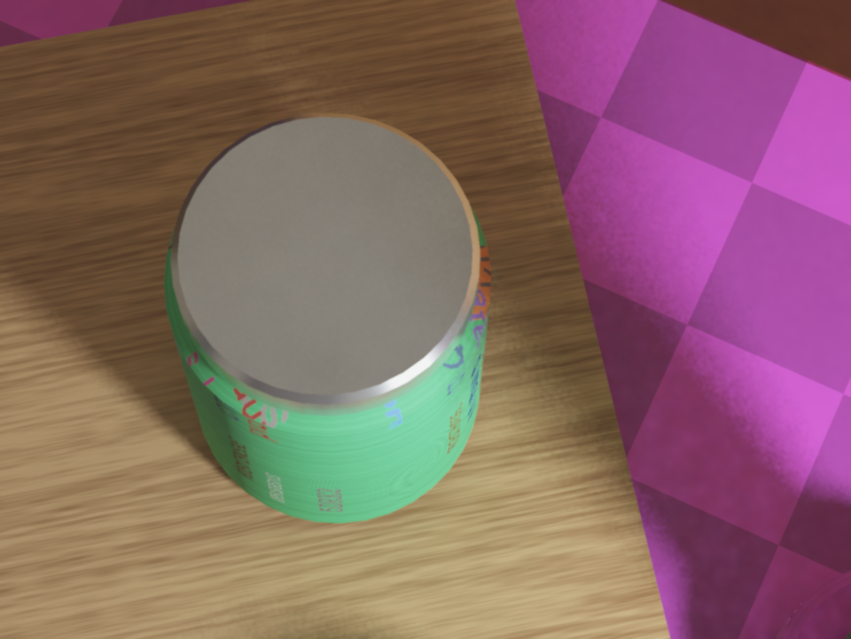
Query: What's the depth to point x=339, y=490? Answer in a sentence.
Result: Its depth is about 26.5 inches.
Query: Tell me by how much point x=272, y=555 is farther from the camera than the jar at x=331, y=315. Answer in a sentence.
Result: I'd say 4.3 inches.
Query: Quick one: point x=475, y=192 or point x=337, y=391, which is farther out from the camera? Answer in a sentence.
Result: Point x=475, y=192, it's more distant.
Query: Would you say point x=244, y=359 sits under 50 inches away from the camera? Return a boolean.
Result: true
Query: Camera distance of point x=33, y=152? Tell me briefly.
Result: Looks like 29.8 inches.
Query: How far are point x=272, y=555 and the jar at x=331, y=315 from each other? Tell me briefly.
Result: About 5.2 inches.
